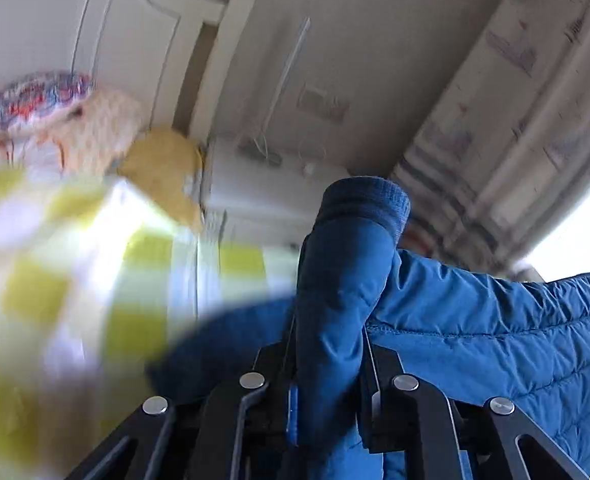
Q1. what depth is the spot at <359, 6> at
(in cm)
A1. Roughly 76.3 centimetres

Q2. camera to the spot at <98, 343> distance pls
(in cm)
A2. Roughly 23.6 centimetres

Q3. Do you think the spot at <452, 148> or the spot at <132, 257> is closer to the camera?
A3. The spot at <132, 257>

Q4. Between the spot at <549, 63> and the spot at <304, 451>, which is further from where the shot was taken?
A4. The spot at <549, 63>

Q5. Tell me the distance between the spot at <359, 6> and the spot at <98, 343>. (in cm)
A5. Roughly 103.5 centimetres

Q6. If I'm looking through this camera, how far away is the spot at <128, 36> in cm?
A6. Roughly 66.5 centimetres

